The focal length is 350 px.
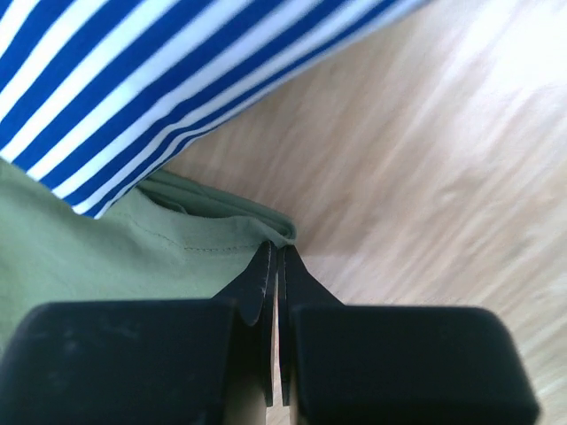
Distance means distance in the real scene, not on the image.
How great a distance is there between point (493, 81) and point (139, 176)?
0.124 metres

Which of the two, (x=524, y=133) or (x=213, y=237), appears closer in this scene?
(x=524, y=133)

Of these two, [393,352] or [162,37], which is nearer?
[393,352]

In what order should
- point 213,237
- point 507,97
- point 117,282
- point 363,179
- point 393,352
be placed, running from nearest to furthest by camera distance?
point 393,352 < point 507,97 < point 363,179 < point 213,237 < point 117,282

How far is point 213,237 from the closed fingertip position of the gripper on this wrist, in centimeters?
3.0

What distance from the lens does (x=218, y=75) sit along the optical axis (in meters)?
0.095

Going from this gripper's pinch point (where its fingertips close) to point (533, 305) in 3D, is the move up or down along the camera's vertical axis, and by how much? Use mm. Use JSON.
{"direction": "down", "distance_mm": 19}

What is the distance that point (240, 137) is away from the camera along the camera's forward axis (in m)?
0.137

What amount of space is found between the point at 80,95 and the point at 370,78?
0.090m

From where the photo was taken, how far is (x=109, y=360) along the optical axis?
0.104 feet

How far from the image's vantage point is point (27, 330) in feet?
0.111

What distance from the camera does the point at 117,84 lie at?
0.094 meters

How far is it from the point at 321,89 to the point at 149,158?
0.211 ft

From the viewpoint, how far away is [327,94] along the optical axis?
0.402ft

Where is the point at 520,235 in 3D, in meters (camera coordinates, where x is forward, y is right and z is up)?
(0.126, 0.087, -0.009)

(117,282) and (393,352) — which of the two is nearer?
(393,352)

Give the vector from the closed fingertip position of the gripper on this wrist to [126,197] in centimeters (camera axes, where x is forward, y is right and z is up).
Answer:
(0.6, -6.9, 2.4)

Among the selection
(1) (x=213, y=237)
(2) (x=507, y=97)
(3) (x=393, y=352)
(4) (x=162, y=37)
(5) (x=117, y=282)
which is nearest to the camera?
(3) (x=393, y=352)

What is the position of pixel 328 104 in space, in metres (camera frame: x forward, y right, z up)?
(0.124, 0.016, 0.038)

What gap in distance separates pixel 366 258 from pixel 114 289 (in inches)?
5.17

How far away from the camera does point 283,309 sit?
0.081 metres

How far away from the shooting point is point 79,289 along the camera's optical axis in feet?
0.627

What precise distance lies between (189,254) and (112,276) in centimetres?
5.0

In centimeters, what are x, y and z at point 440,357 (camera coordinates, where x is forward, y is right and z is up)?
(3.2, 1.4, -1.3)

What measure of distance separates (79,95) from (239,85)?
0.148ft

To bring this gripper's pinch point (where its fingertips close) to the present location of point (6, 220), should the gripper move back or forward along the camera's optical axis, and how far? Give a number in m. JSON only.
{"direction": "forward", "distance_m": 0.025}

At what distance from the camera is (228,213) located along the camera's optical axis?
14.8 cm
